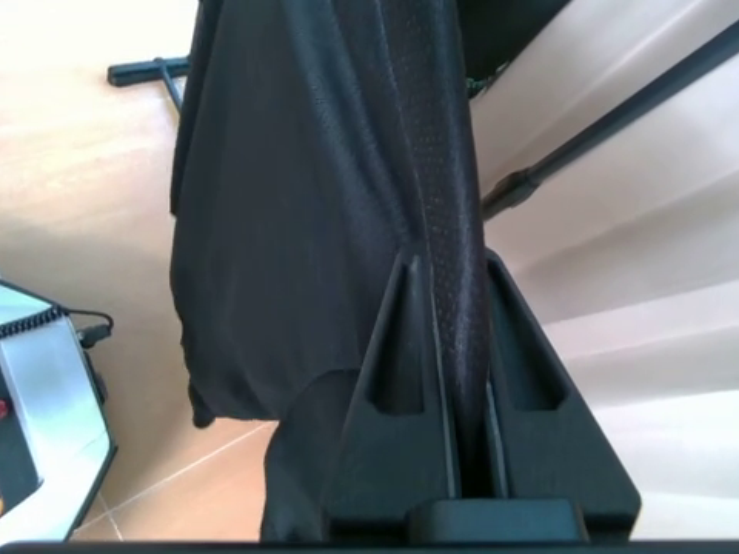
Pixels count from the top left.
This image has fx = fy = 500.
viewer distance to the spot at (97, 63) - 115.1 cm.
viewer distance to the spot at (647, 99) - 37.0 cm.
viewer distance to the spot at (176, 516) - 102.1 cm.
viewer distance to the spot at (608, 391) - 85.6 cm.
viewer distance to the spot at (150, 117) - 117.4 cm.
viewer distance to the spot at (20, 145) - 104.3 cm.
